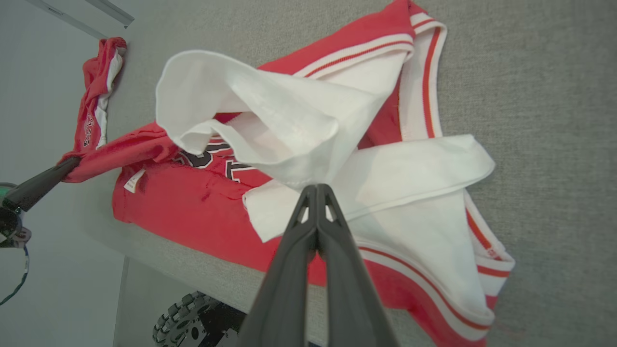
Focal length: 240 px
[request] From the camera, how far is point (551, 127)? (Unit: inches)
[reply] approximately 4.6 in
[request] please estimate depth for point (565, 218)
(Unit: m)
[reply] approximately 0.110 m
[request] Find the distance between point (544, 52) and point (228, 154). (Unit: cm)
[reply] approximately 23.5 cm
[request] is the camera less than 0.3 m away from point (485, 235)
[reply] yes
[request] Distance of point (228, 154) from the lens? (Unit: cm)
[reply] approximately 22.7 cm
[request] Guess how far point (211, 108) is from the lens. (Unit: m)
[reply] approximately 0.133 m
